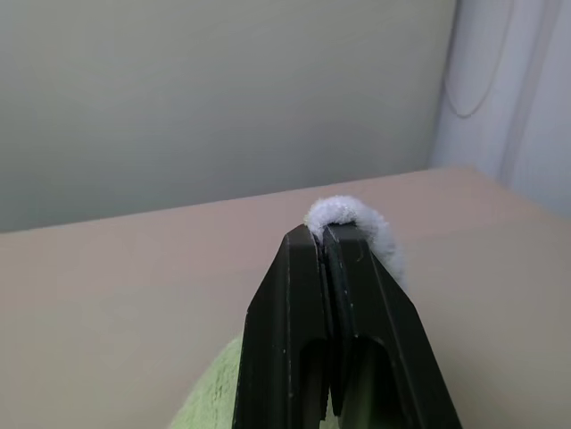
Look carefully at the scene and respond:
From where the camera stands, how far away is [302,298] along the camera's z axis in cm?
6.5

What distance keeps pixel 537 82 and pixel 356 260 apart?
0.785m

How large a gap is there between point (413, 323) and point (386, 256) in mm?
42

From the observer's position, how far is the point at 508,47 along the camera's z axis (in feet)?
2.245

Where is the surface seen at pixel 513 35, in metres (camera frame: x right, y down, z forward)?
(0.444, -0.342, 0.670)

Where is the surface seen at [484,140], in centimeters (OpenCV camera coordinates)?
(45.1, -16.3, 78.2)

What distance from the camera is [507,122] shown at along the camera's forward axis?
0.729m

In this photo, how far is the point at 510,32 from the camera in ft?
2.207

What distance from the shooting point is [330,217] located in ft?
0.297

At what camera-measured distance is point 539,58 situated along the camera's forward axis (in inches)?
25.22

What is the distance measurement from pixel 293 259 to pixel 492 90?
0.839 meters

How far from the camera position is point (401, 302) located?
0.066m

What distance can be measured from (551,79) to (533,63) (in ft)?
0.165

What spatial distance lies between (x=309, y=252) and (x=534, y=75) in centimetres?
79.0

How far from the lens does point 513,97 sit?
70.5cm

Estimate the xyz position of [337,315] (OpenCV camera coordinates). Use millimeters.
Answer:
(10, 19, 66)

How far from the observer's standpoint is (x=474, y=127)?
79.4 cm

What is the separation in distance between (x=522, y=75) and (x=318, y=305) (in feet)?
2.685
